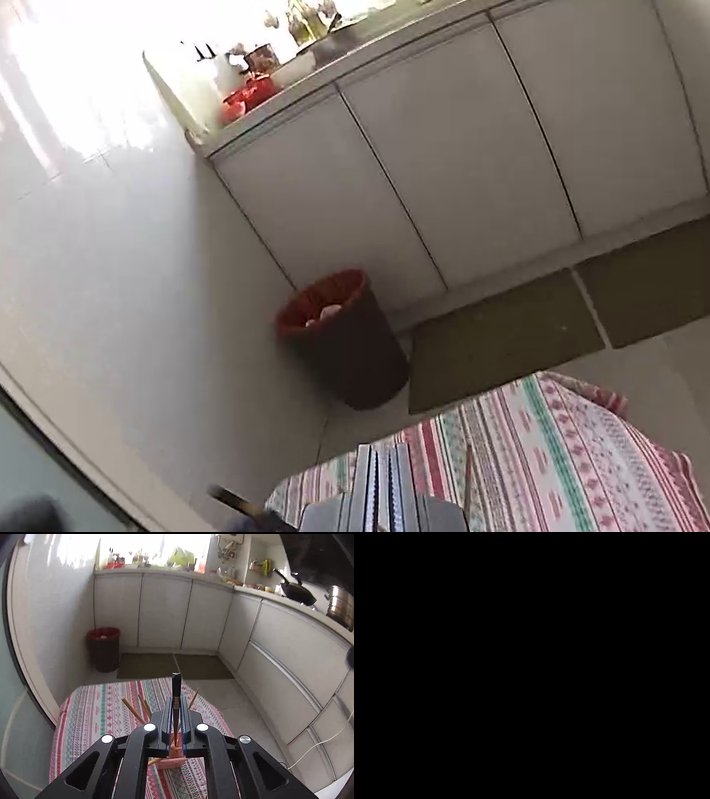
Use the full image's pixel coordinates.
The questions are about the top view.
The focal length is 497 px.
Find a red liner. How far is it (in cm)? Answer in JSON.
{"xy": [299, 310], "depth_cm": 132.5}
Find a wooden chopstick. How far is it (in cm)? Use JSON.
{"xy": [468, 481], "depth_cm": 61.9}
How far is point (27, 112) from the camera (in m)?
0.677
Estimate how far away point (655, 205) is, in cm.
117.5
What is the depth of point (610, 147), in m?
1.096
